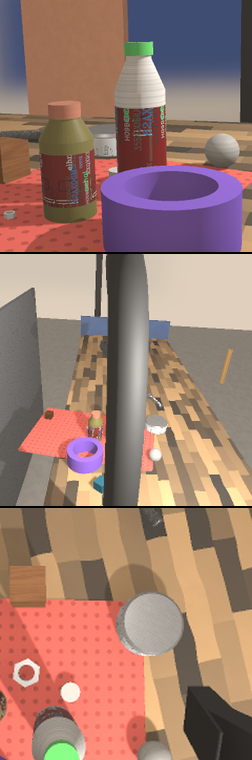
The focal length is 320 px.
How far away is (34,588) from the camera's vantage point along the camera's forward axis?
386 millimetres

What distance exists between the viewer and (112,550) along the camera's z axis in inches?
18.34

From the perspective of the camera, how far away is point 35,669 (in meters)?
0.404

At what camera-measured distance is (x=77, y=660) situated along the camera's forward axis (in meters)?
0.437

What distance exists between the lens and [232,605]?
50.4cm

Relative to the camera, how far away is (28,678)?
41.7 cm

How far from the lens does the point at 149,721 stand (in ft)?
1.496
